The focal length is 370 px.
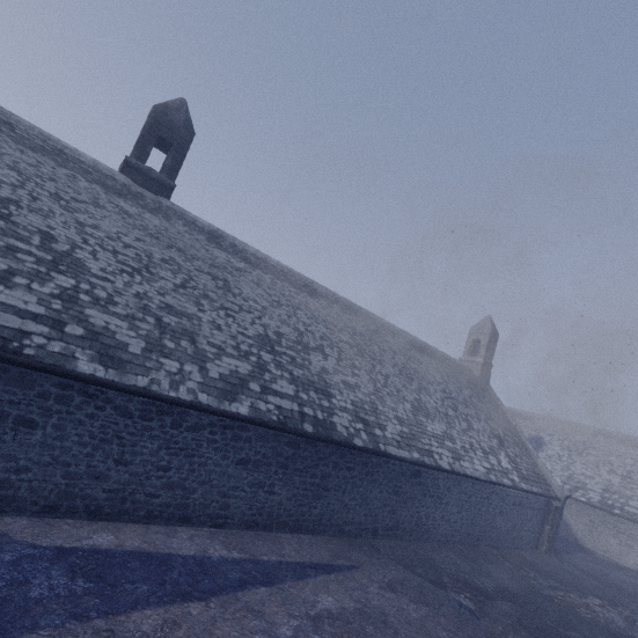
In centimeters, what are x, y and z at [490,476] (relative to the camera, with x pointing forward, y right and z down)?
(1602, 762, 704)

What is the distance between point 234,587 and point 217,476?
8.84 ft

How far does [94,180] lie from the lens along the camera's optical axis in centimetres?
1276

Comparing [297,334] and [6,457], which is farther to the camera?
[297,334]

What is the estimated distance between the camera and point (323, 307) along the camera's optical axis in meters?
17.3

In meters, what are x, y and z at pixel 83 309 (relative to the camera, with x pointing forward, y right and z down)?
(8.53, -5.34, -0.18)

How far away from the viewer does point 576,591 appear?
13911mm

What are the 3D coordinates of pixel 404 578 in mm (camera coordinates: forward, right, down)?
(9895, 2381, 7226)

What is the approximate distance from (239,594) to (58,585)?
2.99 metres

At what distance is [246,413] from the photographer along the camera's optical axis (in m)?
9.41

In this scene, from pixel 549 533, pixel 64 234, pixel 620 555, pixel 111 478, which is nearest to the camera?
pixel 111 478

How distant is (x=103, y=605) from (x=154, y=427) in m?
3.46

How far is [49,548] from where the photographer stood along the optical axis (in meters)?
6.35

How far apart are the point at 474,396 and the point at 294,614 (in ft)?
59.5

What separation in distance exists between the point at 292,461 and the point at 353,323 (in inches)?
357

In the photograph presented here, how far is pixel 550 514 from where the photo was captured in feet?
62.5

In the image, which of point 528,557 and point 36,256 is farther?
point 528,557

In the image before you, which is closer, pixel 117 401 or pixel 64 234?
pixel 117 401

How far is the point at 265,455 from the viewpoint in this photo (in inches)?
389

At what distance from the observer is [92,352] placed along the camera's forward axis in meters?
7.89

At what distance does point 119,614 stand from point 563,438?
1462 inches

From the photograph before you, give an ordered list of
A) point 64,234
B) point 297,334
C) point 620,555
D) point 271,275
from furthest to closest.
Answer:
1. point 620,555
2. point 271,275
3. point 297,334
4. point 64,234

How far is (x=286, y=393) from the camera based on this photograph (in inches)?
435
